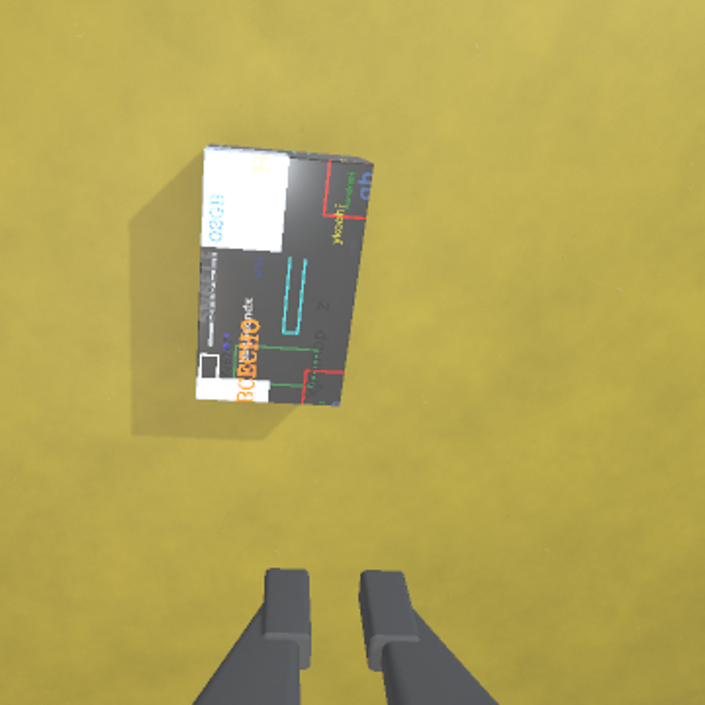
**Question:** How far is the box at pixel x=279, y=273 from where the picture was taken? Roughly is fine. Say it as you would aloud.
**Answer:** Thirty-two centimetres.

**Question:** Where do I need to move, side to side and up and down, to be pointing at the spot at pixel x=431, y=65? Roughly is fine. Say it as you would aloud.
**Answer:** Right: seven centimetres; up: eleven centimetres.

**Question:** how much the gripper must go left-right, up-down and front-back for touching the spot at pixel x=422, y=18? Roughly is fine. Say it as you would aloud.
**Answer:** Right: six centimetres; up: thirteen centimetres; forward: twenty-eight centimetres.

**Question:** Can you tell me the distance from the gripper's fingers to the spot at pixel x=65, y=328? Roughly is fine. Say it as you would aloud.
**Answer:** Thirty-one centimetres.

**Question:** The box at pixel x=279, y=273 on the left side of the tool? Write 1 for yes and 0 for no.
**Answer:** 1

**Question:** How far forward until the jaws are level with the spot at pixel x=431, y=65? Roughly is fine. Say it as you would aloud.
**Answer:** Twenty-eight centimetres.

